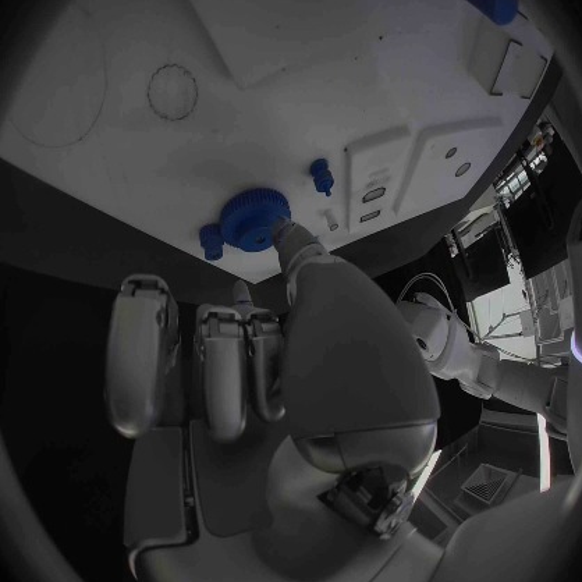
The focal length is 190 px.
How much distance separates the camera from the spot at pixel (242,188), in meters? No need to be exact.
0.12m.

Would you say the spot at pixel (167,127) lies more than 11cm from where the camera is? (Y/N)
N.

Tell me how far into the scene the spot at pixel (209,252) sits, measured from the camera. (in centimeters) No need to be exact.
14cm.

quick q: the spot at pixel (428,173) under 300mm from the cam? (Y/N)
Y.

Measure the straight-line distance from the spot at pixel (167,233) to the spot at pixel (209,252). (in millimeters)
39mm.

